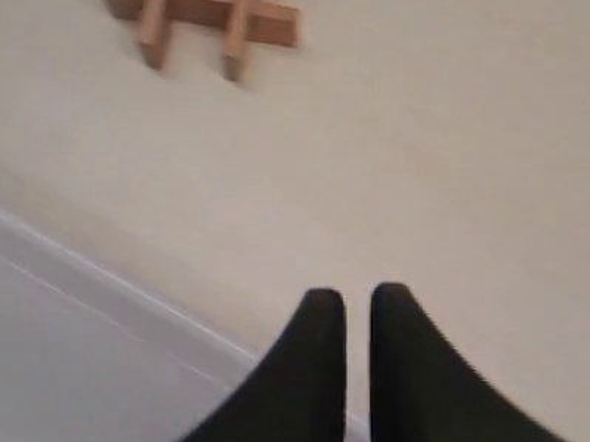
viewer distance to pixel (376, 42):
299 mm
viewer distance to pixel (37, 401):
263 mm
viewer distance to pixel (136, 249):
276 mm
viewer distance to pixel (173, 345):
270 mm
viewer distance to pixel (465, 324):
277 mm
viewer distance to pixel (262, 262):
279 mm
